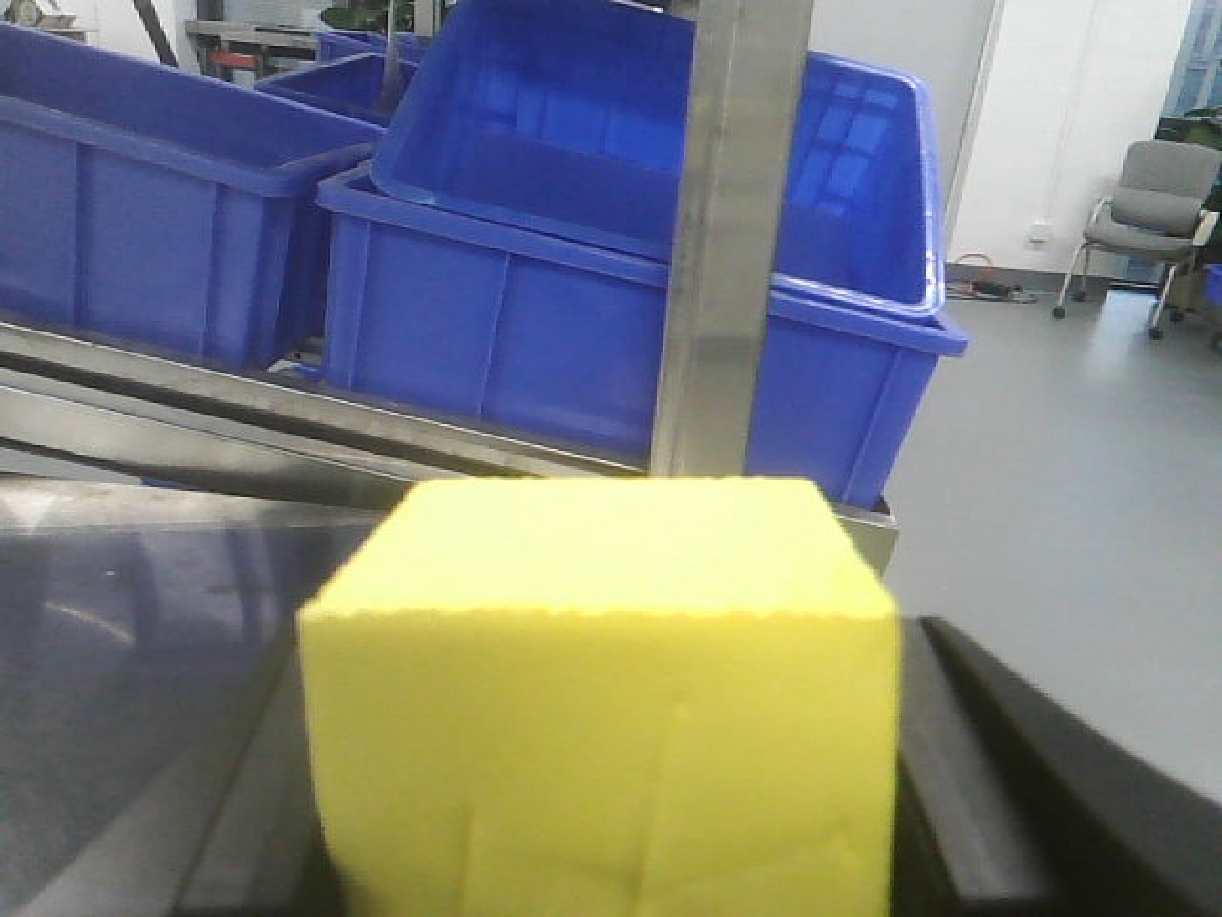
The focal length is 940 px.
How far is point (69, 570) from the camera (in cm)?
54.8
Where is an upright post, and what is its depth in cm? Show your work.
Pixel: (736, 230)
Opposite edges: (677, 231), (776, 242)
Size in pixels = √((776 − 677)² + (242 − 231)²) = 100 px
Actual size ≈ 6.2 cm
Depth = focal length × actual size / size in pixels = 940 × 6.2 / 100 = 58.3 cm
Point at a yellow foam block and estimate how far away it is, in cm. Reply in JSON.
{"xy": [600, 686], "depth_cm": 7.5}
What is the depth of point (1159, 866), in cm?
6.5
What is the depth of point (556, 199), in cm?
93.3
